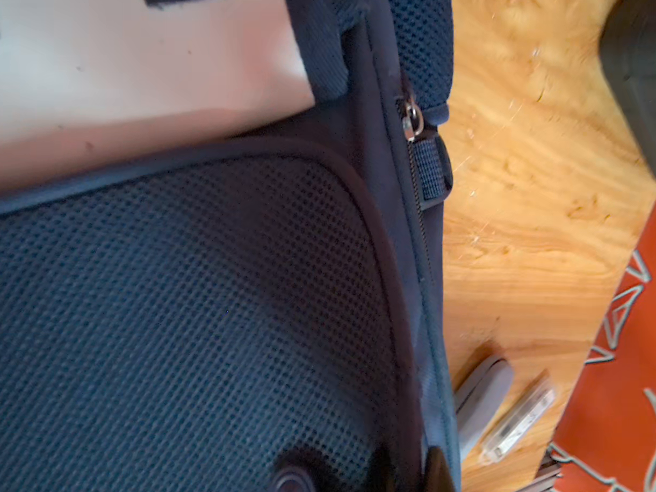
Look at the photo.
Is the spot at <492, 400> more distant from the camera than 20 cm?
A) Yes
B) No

A) Yes

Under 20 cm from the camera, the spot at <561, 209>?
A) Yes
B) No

B) No

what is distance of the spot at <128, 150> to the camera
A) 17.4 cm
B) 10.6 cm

B) 10.6 cm

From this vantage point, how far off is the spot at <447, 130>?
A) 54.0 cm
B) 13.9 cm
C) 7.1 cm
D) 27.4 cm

D) 27.4 cm

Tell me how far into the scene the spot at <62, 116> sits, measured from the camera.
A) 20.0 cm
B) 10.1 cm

B) 10.1 cm

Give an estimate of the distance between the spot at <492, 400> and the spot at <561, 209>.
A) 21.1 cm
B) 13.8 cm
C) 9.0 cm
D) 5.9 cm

A) 21.1 cm

